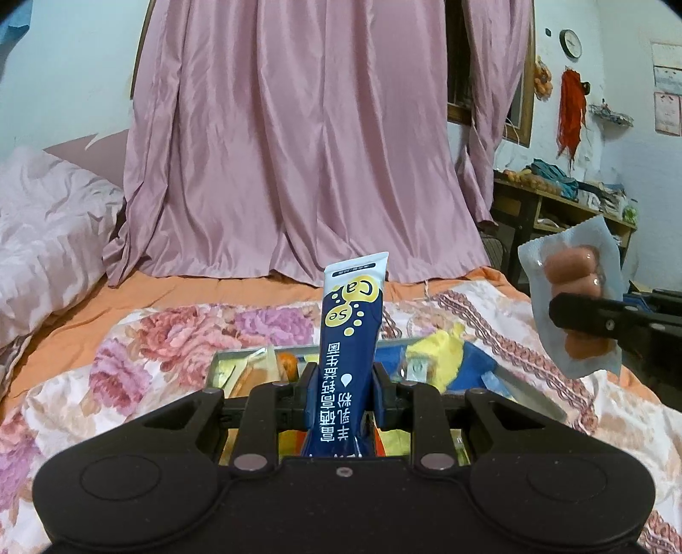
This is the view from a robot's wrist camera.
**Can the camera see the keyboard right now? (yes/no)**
No

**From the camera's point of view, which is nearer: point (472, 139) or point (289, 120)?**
Point (289, 120)

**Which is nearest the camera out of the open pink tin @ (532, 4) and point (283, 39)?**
I can't find the open pink tin in this picture.

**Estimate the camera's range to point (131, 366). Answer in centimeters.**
Roughly 35.9 cm

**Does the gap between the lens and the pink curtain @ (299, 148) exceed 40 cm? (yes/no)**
Yes

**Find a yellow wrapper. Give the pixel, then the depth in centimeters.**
(439, 349), 45.7 cm

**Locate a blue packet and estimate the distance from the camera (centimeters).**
(472, 370), 40.6 cm

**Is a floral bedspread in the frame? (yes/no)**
Yes

